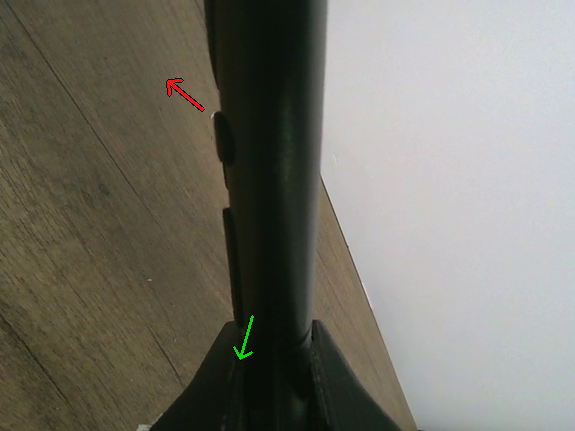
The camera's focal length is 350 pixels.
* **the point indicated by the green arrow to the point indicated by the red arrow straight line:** 0.19 m.
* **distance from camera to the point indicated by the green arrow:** 0.07 m.
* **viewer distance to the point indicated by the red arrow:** 0.21 m.
